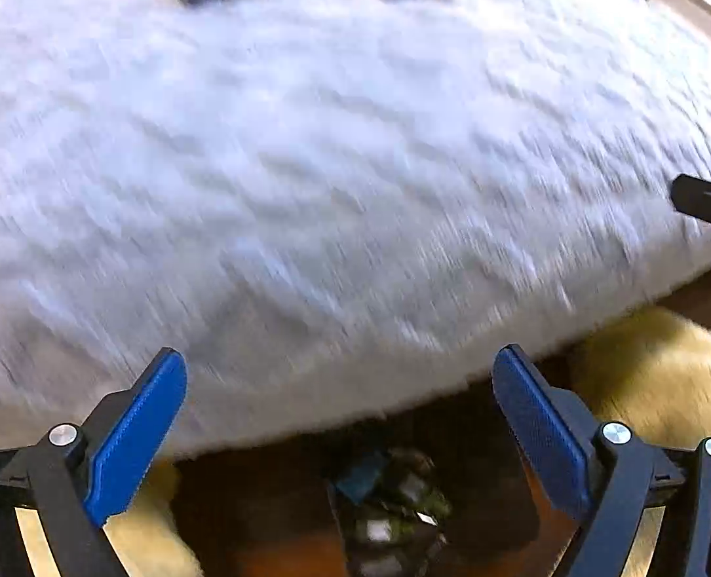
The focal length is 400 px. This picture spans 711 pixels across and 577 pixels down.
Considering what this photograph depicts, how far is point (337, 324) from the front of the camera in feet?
0.561

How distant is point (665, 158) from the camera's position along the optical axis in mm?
210

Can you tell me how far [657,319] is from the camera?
18.05 inches

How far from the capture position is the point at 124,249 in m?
0.139

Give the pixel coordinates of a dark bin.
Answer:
[499, 505]

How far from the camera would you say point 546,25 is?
0.277m

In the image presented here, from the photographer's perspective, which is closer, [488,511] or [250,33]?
[250,33]

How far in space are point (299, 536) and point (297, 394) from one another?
1.358 ft

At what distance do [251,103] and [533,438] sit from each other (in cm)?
18.0

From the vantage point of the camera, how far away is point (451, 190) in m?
0.169

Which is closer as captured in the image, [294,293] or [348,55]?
[294,293]

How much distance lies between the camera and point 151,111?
16.6cm

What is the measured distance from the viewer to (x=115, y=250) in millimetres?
138

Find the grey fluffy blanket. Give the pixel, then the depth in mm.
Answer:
(309, 145), 166 mm

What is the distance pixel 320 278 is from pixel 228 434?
12.0cm

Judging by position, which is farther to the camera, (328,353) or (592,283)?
(592,283)

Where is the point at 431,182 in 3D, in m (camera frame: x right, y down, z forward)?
(0.033, -0.045, 0.168)

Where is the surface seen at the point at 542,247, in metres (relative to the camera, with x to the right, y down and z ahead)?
(0.095, -0.019, 0.188)

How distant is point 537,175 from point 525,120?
0.116 ft
